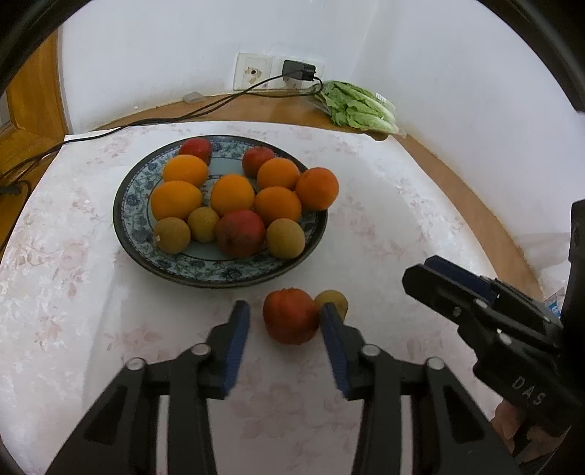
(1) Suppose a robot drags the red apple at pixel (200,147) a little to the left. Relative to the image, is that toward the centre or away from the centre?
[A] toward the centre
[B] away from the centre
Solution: [B] away from the centre
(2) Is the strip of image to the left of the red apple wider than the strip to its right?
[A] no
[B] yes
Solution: [A] no
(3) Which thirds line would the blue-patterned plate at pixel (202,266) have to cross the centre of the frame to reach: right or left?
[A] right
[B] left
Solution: [A] right
